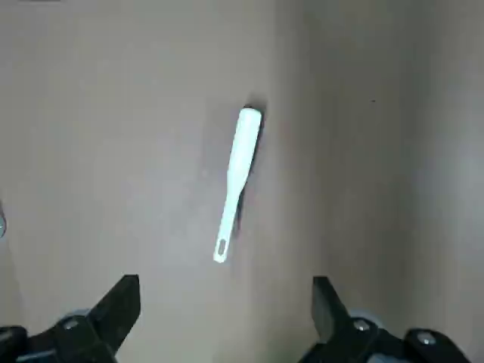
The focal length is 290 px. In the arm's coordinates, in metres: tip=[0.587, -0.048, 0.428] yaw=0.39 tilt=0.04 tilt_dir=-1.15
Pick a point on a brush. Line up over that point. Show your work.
Brush: at (237, 177)
Spot straight below the gripper: (242, 177)
Error right in the image ≈ -0.009 m
Error up in the image ≈ 0.002 m
Image right, in the arm's axes = (cos(yaw), sin(yaw)) = (cos(0.39), sin(0.39)) = (0.925, 0.380)
Image up, in the arm's axes = (-sin(yaw), cos(yaw)) = (-0.380, 0.925)
Move = error right × image right + error up × image up = -0.009 × (0.925, 0.380) + 0.002 × (-0.380, 0.925) = (-0.009, -0.002) m
Goal = tip + move = (0.587, -0.048) + (-0.009, -0.002) = (0.578, -0.050) m
Distance to move = √((-0.009)² + (-0.002)²) = 0.009 m
Lined up before moving (within 0.02 m)? 0.009 < 0.02, so yes
